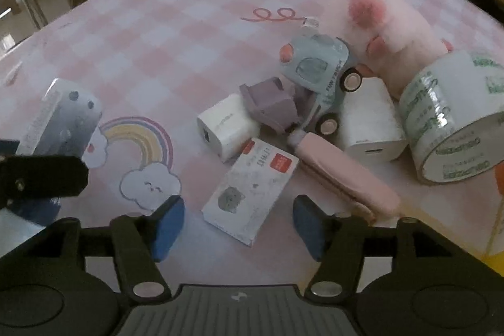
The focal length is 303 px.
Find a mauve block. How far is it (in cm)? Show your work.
Position in the image: (274, 106)
Edge pixels: (249, 113), (293, 99)
Span in the image = √((293 − 249)² + (113 − 99)²) = 46 px
True span ≈ 2.6 cm
Depth = focal length × true span ÷ span in the image = 303 × 2.6 ÷ 46 = 17.1 cm
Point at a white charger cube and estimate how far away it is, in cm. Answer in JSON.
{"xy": [220, 129], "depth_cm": 17.1}
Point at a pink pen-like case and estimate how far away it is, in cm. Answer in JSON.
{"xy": [345, 174], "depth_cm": 15.7}
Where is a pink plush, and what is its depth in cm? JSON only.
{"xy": [389, 34], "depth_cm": 16.6}
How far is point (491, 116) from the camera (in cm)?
10.9
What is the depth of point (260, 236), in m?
0.159
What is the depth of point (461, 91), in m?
0.122
